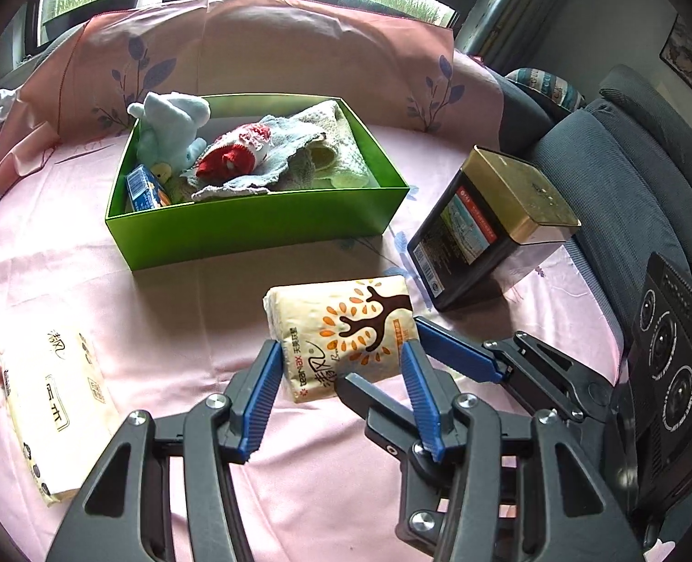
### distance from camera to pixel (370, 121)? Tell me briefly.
Roughly 477 mm from the viewpoint.

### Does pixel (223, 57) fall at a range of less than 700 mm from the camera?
yes

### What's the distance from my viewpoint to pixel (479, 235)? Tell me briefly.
Pixel (479, 235) sits about 218 mm away.

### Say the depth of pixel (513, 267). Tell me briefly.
Approximately 234 mm.

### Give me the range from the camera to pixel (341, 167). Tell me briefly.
270 mm from the camera.

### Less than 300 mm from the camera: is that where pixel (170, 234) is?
yes

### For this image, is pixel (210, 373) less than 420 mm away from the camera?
yes

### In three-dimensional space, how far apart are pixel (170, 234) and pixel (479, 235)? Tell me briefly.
approx 253 mm

